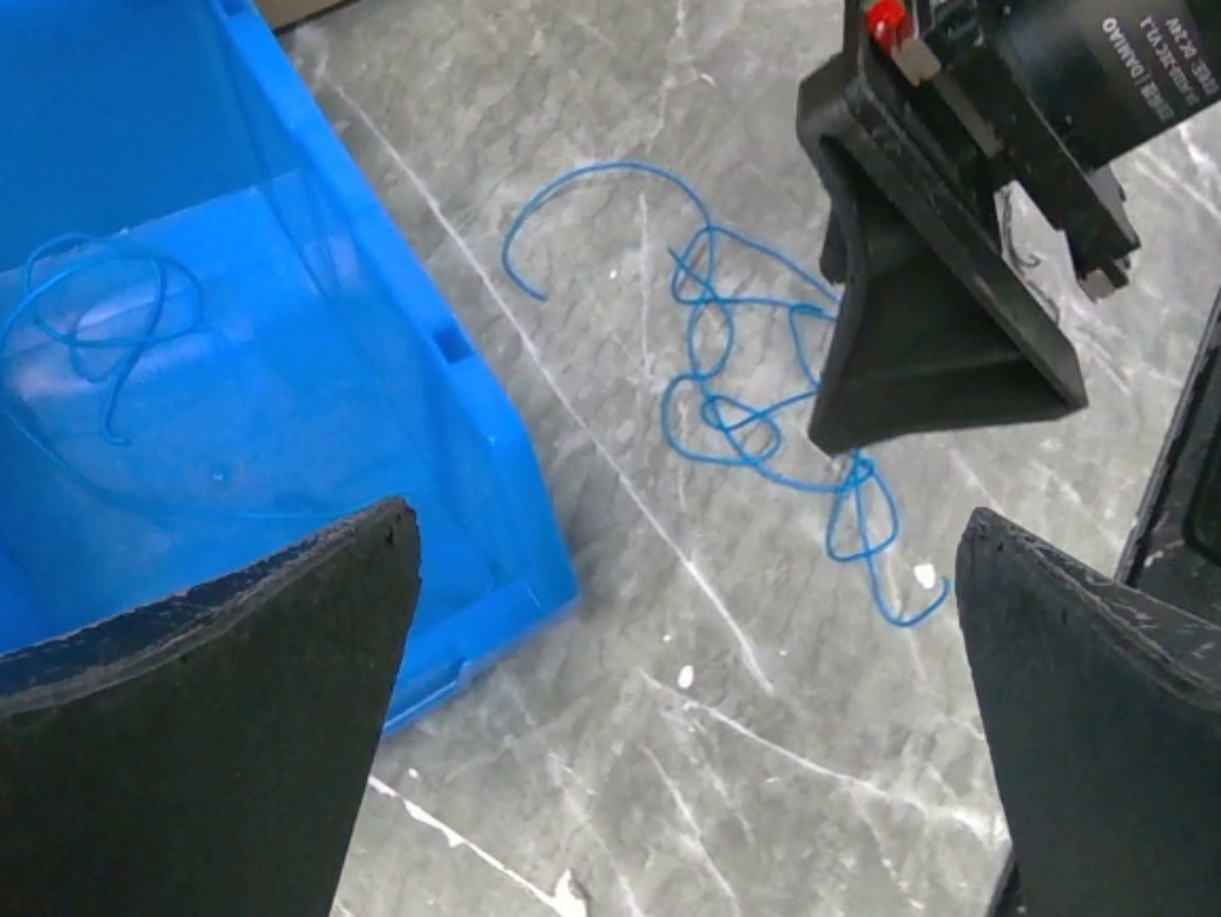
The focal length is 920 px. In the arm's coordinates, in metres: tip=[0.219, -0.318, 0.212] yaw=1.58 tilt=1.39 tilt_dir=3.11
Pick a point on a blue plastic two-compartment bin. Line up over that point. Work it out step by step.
Blue plastic two-compartment bin: pixel (157, 366)
Going straight down, the gripper lands at: (585, 727)
Error right in the image ≈ -0.168 m
Error up in the image ≈ 0.117 m
Image right, in the arm's axes = (cos(yaw), sin(yaw)) = (cos(1.58), sin(1.58)) = (-0.009, 1.000)
Image up, in the arm's axes = (-sin(yaw), cos(yaw)) = (-1.000, -0.009)
Move = error right × image right + error up × image up = -0.168 × (-0.009, 1.000) + 0.117 × (-1.000, -0.009) = (-0.115, -0.169) m
Goal = tip + move = (0.219, -0.318) + (-0.115, -0.169) = (0.104, -0.487) m
Distance to move = √((-0.115)² + (-0.169)²) = 0.204 m
Already lined up (within 0.02 m)? 0.204 ≥ 0.02, so no
